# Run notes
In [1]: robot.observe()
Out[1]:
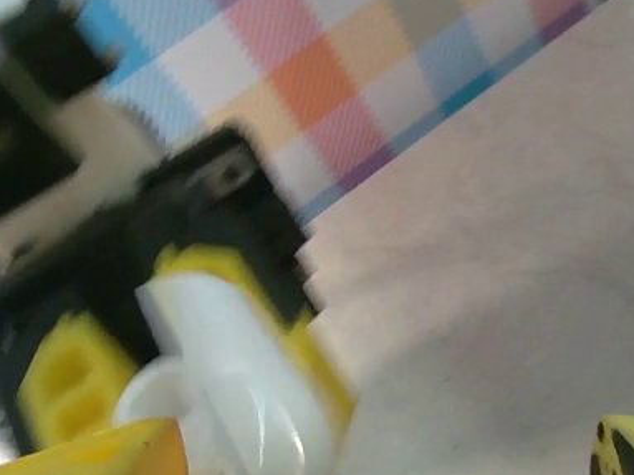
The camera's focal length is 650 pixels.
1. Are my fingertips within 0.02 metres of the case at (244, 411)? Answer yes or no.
no
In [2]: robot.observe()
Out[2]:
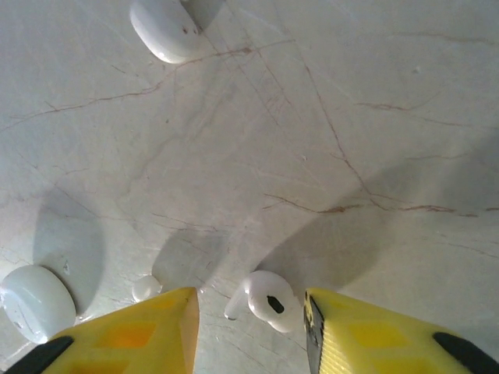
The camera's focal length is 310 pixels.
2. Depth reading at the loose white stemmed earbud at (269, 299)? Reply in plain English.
Estimated at 0.11 metres.
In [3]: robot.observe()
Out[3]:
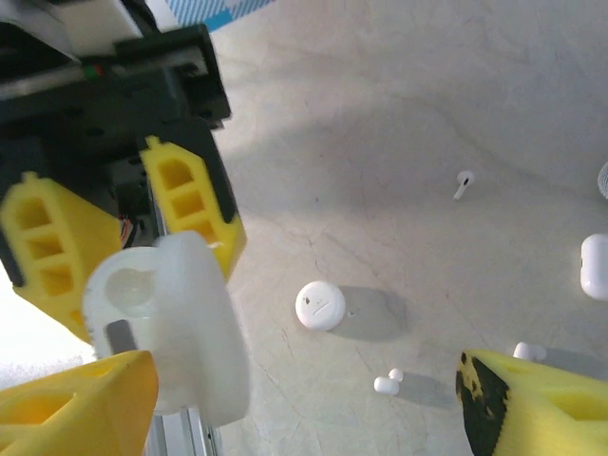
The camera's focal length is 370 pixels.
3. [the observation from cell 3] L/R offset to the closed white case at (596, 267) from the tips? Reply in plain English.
It comes to 0.25 metres right.
